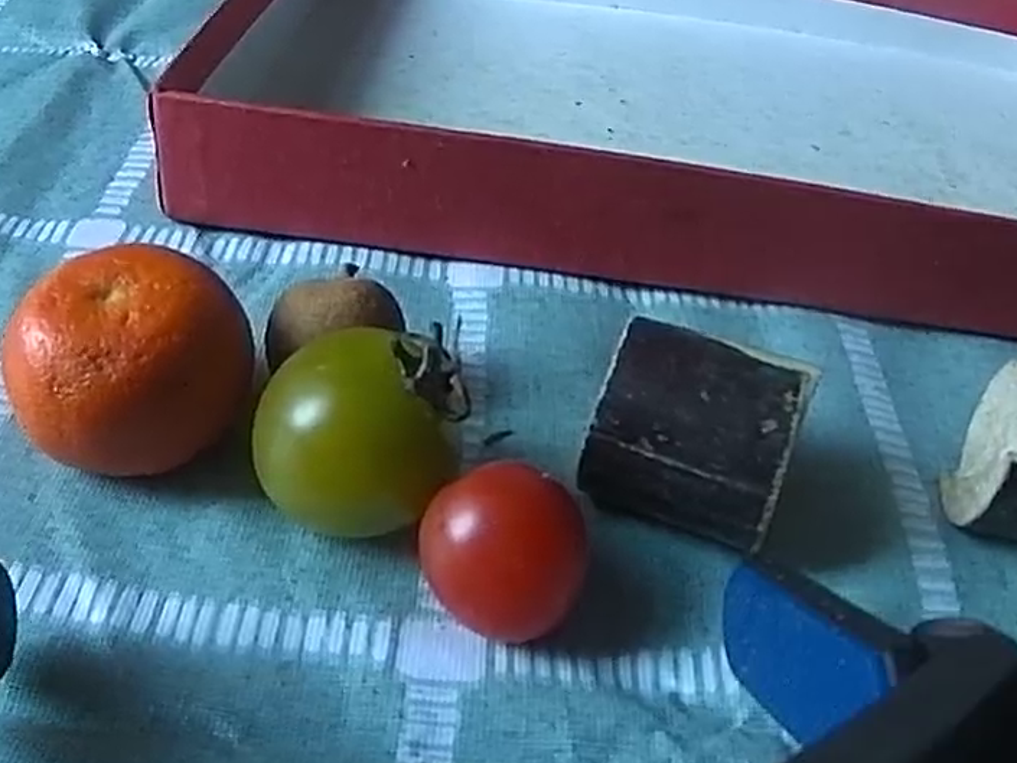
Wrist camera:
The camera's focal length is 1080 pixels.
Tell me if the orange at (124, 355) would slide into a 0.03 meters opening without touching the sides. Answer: No.
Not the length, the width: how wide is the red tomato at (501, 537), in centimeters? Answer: 2.6 centimeters.
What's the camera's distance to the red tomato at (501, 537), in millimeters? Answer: 152 millimeters.
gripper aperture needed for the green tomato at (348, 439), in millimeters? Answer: 31 millimeters.
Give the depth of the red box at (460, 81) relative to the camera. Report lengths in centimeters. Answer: 31.9 centimeters.
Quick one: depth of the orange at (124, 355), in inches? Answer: 6.8 inches.
